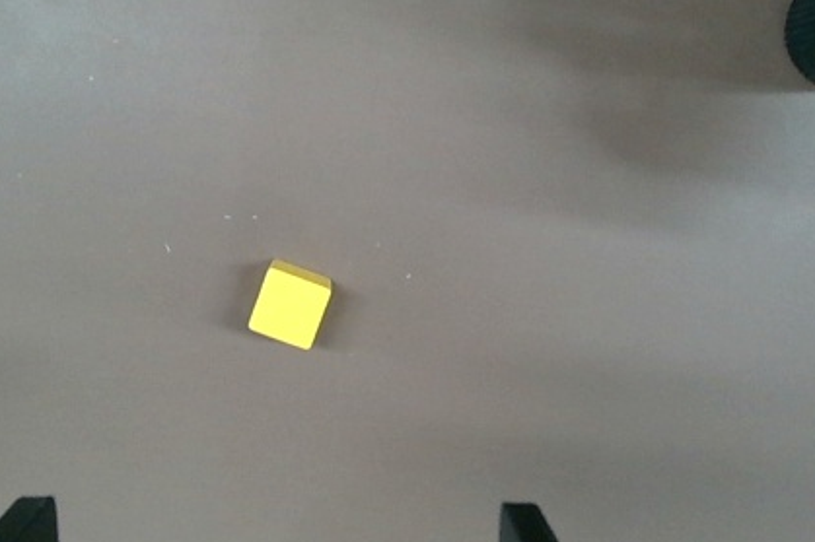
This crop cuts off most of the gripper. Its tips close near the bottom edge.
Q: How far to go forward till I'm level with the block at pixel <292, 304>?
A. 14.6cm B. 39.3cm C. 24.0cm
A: B
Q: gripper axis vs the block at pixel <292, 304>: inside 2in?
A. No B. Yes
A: B
